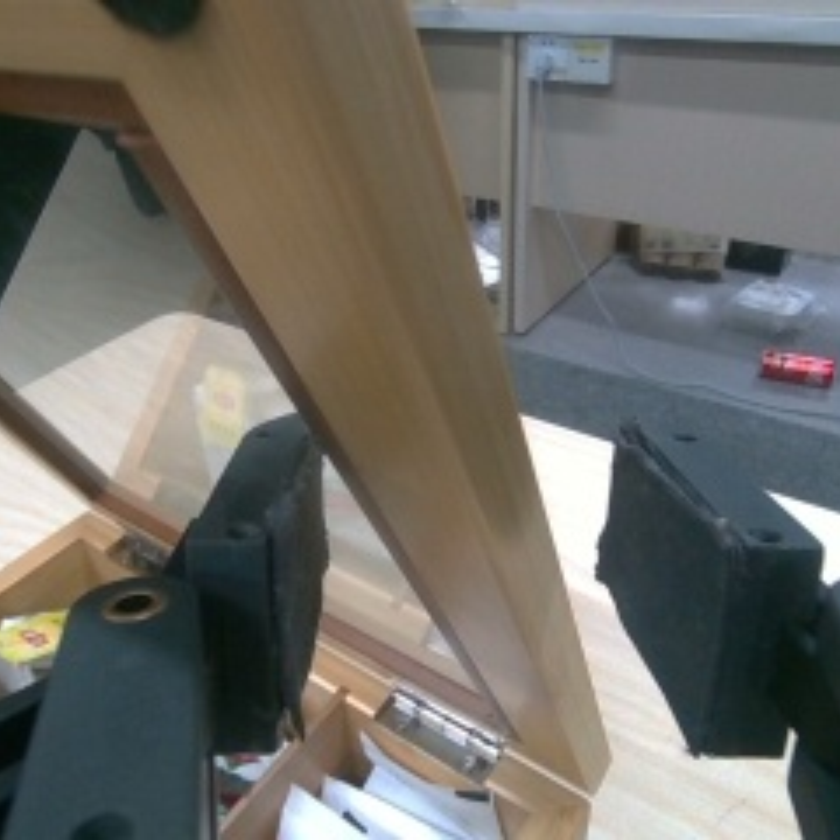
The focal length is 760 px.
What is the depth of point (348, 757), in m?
0.247
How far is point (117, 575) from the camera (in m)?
0.303
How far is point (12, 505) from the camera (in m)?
0.445
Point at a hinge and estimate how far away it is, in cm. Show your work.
Position in the image: (411, 715)
Edge pixels: (387, 702), (494, 763)
Apparent span = √((494 − 387)² + (763 − 702)²) = 123 px
True span ≈ 3.7 cm
Distance from the camera = focal length × true span ÷ apparent span = 760 × 3.7 ÷ 123 = 22.9 cm
